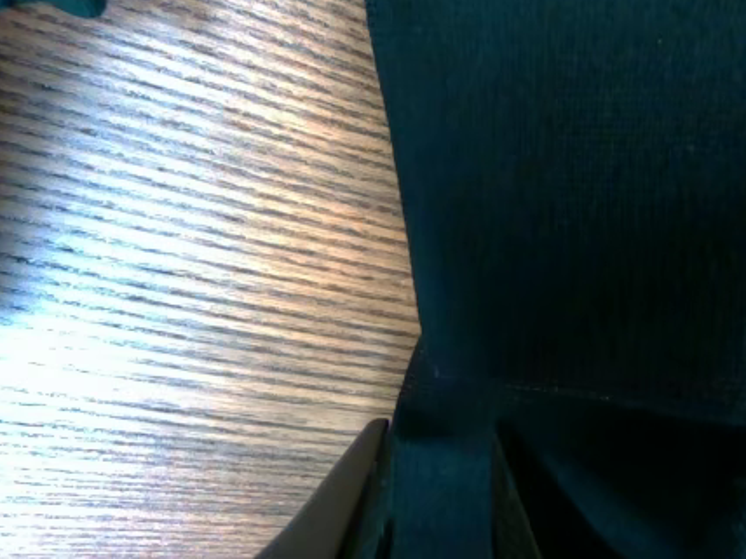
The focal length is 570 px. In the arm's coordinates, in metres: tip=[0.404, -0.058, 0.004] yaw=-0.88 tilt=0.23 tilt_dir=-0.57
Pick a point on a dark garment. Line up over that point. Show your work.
Dark garment: at (696, 107)
Where the gripper would land: (432, 419)
Gap right in the picture ~ 0.032 m
Gap up in the picture ~ 0.056 m
Picture right, in the arm's axes = (cos(yaw), sin(yaw)) = (cos(-0.88), sin(-0.88)) = (0.637, -0.771)
Picture up, in the arm's axes = (-sin(yaw), cos(yaw)) = (0.771, 0.637)
Move = gap right * picture right + gap up * picture up = 0.032 * (0.637, -0.771) + 0.056 * (0.771, 0.637) = (0.064, 0.011) m
Goal = tip + move = (0.404, -0.058) + (0.064, 0.011) = (0.468, -0.047) m
Distance to move = sqrt(0.064**2 + 0.011**2) = 0.065 m
Already lined up (within 0.02 m)? 0.065 >= 0.02, so no
